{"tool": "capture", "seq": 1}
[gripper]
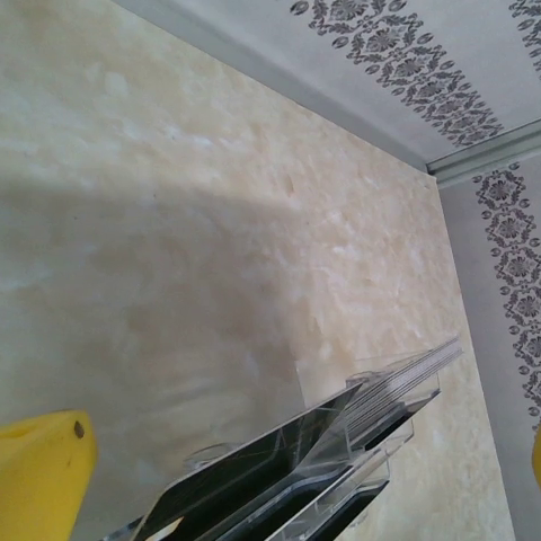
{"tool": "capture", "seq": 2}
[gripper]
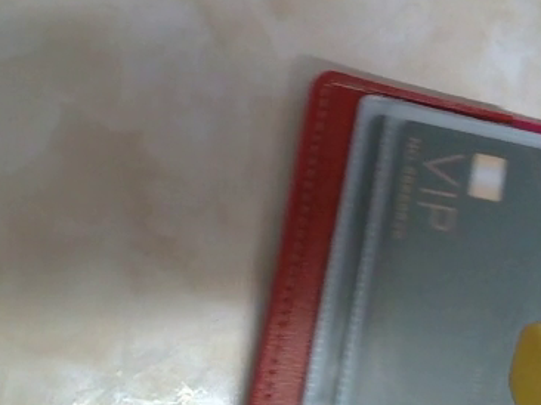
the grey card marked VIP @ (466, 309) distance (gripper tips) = 8.1 centimeters
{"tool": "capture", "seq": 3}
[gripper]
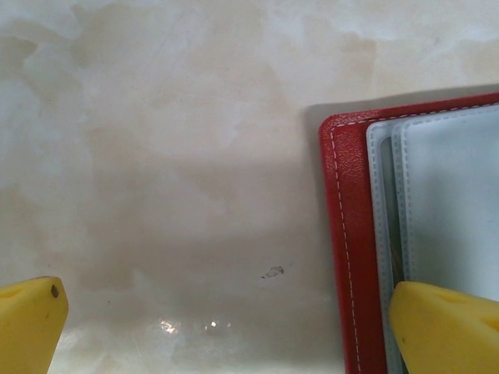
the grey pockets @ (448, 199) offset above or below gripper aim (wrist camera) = Up by 2.6 centimeters
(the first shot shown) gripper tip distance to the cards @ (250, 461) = 4.7 centimeters
